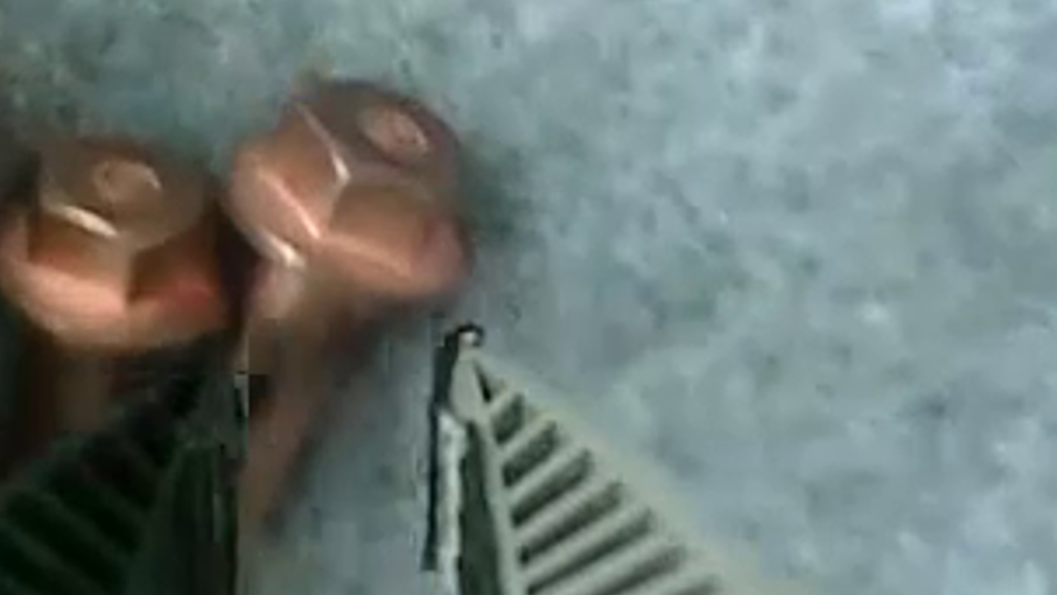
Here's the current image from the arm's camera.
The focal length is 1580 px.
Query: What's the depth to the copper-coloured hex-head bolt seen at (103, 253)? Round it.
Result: 5in
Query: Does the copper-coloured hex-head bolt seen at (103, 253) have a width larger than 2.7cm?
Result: nope
